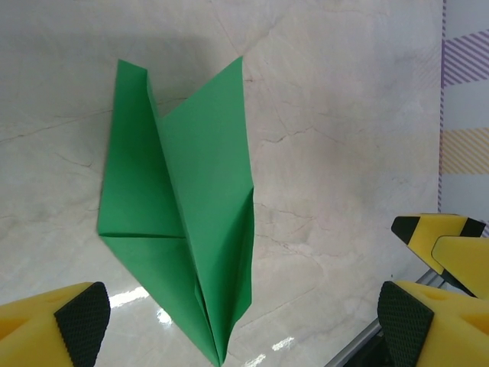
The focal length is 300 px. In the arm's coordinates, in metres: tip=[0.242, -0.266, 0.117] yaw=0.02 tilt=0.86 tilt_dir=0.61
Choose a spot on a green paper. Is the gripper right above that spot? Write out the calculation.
Green paper: at (176, 215)
Where the gripper would land: (118, 248)
Offset right in the image ≈ 0.035 m
Offset up in the image ≈ 0.014 m
Image right, in the arm's axes = (cos(yaw), sin(yaw)) = (cos(0.02), sin(0.02)) = (1.000, 0.020)
Image up, in the arm's axes = (-sin(yaw), cos(yaw)) = (-0.020, 1.000)
Move = offset right · image right + offset up · image up = 0.035 · (1.000, 0.020) + 0.014 · (-0.020, 1.000) = (0.035, 0.015) m
Goal = tip + move = (0.242, -0.266) + (0.035, 0.015) = (0.277, -0.251) m
Distance to move = √(0.035² + 0.015²) = 0.038 m
Lined up (within 0.02 m)? 0.038 ≥ 0.02, so no
